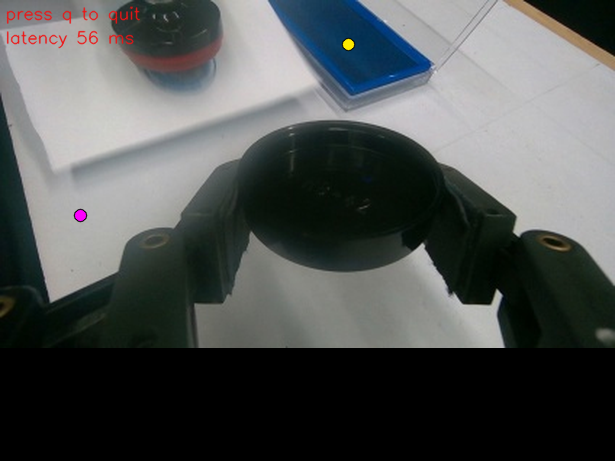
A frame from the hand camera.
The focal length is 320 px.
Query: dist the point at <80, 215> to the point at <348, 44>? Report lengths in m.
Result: roughly 0.21 m
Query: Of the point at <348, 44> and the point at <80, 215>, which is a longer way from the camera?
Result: the point at <348, 44>
